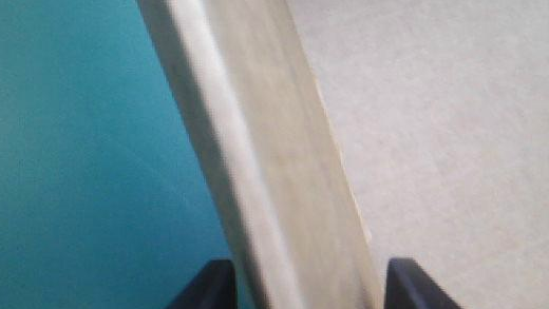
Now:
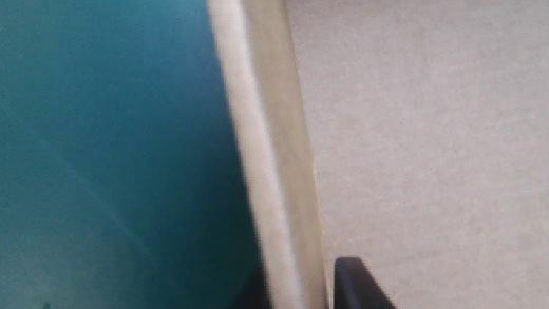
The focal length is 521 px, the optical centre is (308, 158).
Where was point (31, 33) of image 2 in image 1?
[163, 126]
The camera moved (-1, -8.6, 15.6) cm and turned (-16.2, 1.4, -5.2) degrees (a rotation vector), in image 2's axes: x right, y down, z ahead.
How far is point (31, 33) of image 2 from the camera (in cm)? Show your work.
In image 1: (163, 126)
Lens distortion: small
With the camera's turn undone = (163, 126) rotated by (16.2, -1.4, 5.2) degrees = (150, -44)
Disparity in x = 150 − 31 = 119 px
Pixels from centre = 150 − 308 = -158 px
Depth = (focal length × move right − pixels from centre × move ahead) ÷ disparity = (521 × (-1) − (-158) × 15.6) ÷ 119 = (-521 − (-2464.8)) ÷ 119 = 1943.8 ÷ 119 = 16.3 cm
